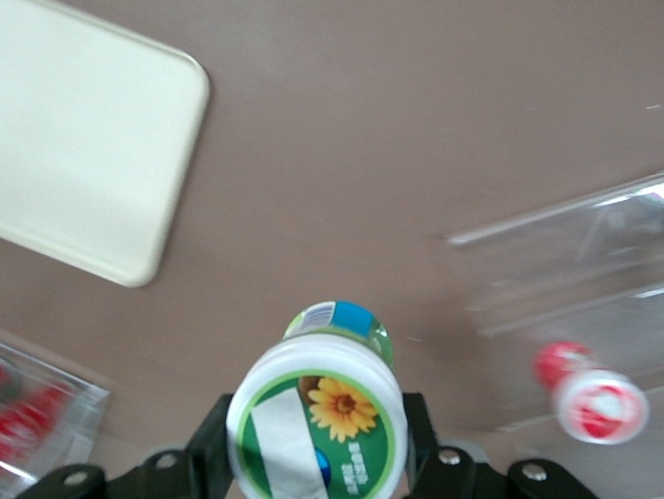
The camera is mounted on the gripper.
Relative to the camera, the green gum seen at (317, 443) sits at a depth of thirteen centimetres.
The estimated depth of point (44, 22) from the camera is fifty-one centimetres.
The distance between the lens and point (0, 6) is fifty-one centimetres.
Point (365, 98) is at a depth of forty-eight centimetres.
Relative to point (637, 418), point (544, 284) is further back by sixteen centimetres.
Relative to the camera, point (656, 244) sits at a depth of forty-seven centimetres.
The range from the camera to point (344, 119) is forty-nine centimetres.
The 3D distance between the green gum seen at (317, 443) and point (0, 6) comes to sixty-one centimetres.
